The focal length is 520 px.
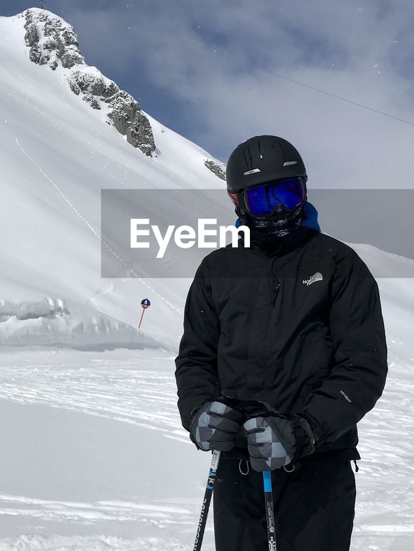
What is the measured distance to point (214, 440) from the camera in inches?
83.2

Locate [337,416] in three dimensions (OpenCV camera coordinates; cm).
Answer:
(48, 52, 201)

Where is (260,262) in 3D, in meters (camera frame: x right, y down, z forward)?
(0.24, -0.06, 2.33)

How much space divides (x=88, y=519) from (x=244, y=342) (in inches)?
112

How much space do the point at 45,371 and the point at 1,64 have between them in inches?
2977

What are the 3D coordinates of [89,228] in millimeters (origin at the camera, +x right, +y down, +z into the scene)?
(-6718, -2695, 29523)

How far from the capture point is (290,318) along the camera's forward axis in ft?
7.12

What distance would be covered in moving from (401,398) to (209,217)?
37187 millimetres

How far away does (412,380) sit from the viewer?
700 inches

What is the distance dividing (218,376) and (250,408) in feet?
1.10

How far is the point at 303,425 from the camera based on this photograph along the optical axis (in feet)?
6.50

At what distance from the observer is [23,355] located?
47.5 ft

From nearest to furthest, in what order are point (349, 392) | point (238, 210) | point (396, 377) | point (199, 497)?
1. point (349, 392)
2. point (238, 210)
3. point (199, 497)
4. point (396, 377)

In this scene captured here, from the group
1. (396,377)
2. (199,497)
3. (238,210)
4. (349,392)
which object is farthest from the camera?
(396,377)

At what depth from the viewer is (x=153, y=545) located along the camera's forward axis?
3945mm

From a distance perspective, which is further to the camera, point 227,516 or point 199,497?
point 199,497

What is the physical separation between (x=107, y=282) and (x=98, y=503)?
20281 millimetres

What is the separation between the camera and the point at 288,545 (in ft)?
7.05

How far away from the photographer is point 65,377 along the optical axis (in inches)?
454

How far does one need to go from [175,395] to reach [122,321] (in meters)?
9.30

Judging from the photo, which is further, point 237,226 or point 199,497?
point 199,497

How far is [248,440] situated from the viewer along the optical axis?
2004 mm

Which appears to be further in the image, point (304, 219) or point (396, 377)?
point (396, 377)
